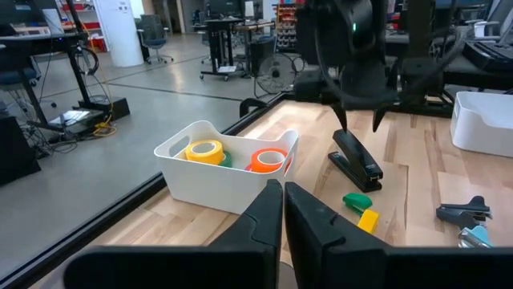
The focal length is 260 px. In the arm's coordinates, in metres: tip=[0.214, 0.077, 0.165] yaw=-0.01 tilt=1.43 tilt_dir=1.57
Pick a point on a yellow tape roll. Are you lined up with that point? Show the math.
Yellow tape roll: pixel (204, 150)
Going straight down, the gripper lands: below the image
Gap right in the image: about -0.114 m
Gap up in the image: about 0.305 m
Image right, in the arm's axes = (cos(yaw), sin(yaw)) = (cos(-0.01), sin(-0.01)) = (1.000, -0.010)
Image up, in the arm's axes = (-sin(yaw), cos(yaw)) = (0.010, 1.000)
Move = gap right * image right + gap up * image up = -0.114 * (1.000, -0.010) + 0.305 * (0.010, 1.000) = (-0.111, 0.306) m
Target = tip + move = (0.214, 0.077) + (-0.111, 0.306) = (0.103, 0.383) m
Length of the move = sqrt((-0.111)^2 + 0.306^2) = 0.326 m
Lined up (within 0.02 m)? 0.326 >= 0.02, so no
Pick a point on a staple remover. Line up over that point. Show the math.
Staple remover: pixel (464, 210)
Going straight down, the gripper lands: below the image
Gap right in the image: about 0.243 m
Gap up in the image: about 0.167 m
Image right, in the arm's axes = (cos(yaw), sin(yaw)) = (cos(-0.01), sin(-0.01)) = (1.000, -0.010)
Image up, in the arm's axes = (-sin(yaw), cos(yaw)) = (0.010, 1.000)
Move = gap right * image right + gap up * image up = 0.243 * (1.000, -0.010) + 0.167 * (0.010, 1.000) = (0.245, 0.165) m
Target = tip + move = (0.214, 0.077) + (0.245, 0.165) = (0.459, 0.242) m
Length of the move = sqrt(0.245^2 + 0.165^2) = 0.295 m
Lined up before moving (within 0.02 m)? 0.295 >= 0.02, so no
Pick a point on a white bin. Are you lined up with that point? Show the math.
White bin: pixel (220, 172)
Going straight down, the gripper lands: below the image
Gap right in the image: about -0.067 m
Gap up in the image: about 0.192 m
Image right, in the arm's axes = (cos(yaw), sin(yaw)) = (cos(-0.01), sin(-0.01)) = (1.000, -0.010)
Image up, in the arm's axes = (-sin(yaw), cos(yaw)) = (0.010, 1.000)
Move = gap right * image right + gap up * image up = -0.067 * (1.000, -0.010) + 0.192 * (0.010, 1.000) = (-0.065, 0.193) m
Target = tip + move = (0.214, 0.077) + (-0.065, 0.193) = (0.149, 0.270) m
Length of the move = sqrt((-0.065)^2 + 0.193^2) = 0.204 m
Lined up (within 0.02 m)? 0.204 >= 0.02, so no
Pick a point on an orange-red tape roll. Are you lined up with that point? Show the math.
Orange-red tape roll: pixel (268, 159)
Going straight down, the gripper lands: below the image
Gap right in the image: about -0.005 m
Gap up in the image: about 0.264 m
Image right, in the arm's axes = (cos(yaw), sin(yaw)) = (cos(-0.01), sin(-0.01)) = (1.000, -0.010)
Image up, in the arm's axes = (-sin(yaw), cos(yaw)) = (0.010, 1.000)
Move = gap right * image right + gap up * image up = -0.005 * (1.000, -0.010) + 0.264 * (0.010, 1.000) = (-0.002, 0.264) m
Target = tip + move = (0.214, 0.077) + (-0.002, 0.264) = (0.212, 0.341) m
Length of the move = sqrt((-0.002)^2 + 0.264^2) = 0.264 m
Lined up (within 0.02 m)? 0.264 >= 0.02, so no
